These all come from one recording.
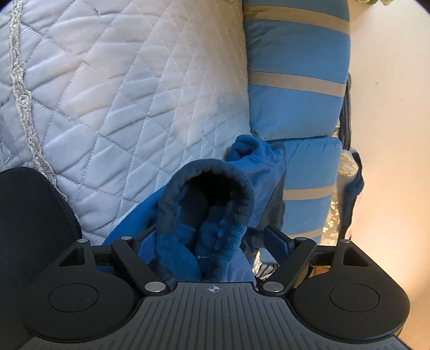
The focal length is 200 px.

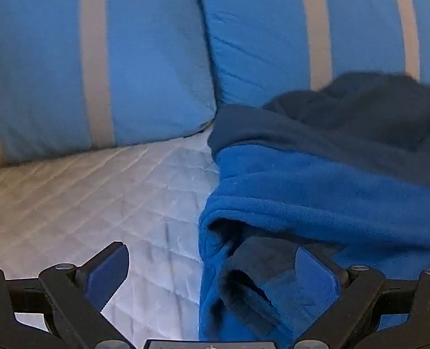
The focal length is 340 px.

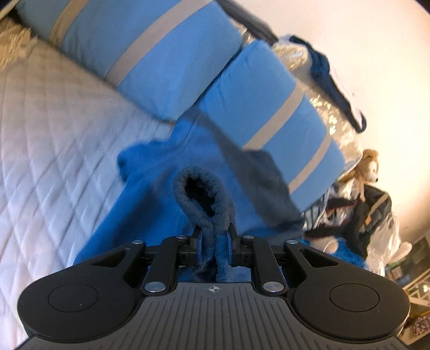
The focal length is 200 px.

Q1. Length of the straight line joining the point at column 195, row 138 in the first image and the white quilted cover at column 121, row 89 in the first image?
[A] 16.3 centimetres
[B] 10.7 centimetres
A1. A

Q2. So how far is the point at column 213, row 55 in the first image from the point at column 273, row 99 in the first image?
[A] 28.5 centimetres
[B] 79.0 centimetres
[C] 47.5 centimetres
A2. A

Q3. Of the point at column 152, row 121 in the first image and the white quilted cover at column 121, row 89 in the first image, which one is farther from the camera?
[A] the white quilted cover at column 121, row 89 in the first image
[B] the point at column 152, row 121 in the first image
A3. B

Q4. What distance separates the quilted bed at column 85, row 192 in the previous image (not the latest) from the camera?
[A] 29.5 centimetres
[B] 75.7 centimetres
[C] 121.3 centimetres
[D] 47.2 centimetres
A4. D

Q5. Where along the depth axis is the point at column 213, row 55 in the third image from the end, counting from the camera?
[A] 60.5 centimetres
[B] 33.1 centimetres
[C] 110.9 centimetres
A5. B

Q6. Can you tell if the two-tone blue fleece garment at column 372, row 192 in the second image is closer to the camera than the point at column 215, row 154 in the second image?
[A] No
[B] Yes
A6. B

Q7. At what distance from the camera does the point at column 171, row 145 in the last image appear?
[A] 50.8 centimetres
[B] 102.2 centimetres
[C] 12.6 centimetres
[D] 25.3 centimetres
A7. D

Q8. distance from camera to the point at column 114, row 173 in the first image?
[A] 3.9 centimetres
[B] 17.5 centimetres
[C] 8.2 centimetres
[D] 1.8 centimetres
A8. B

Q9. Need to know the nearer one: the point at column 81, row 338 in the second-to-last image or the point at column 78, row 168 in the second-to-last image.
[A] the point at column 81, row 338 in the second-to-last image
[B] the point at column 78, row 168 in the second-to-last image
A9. A

